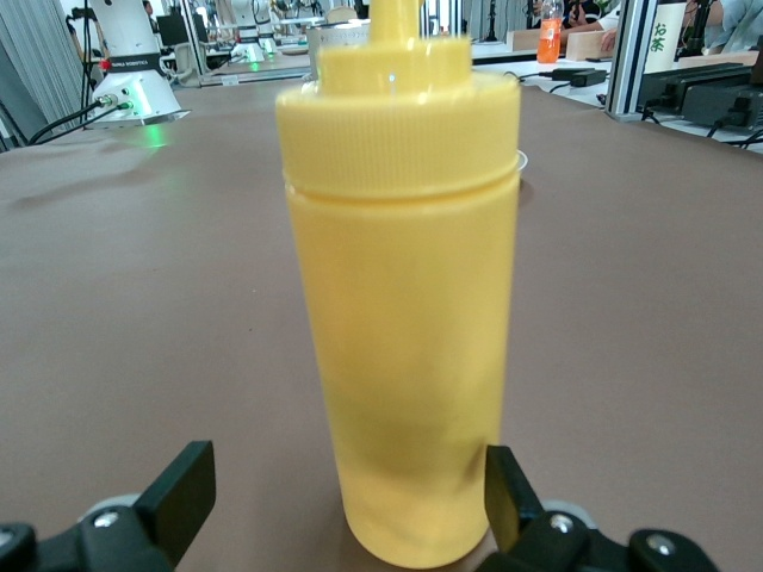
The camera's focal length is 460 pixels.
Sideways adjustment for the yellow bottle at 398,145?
right by 0.013 m
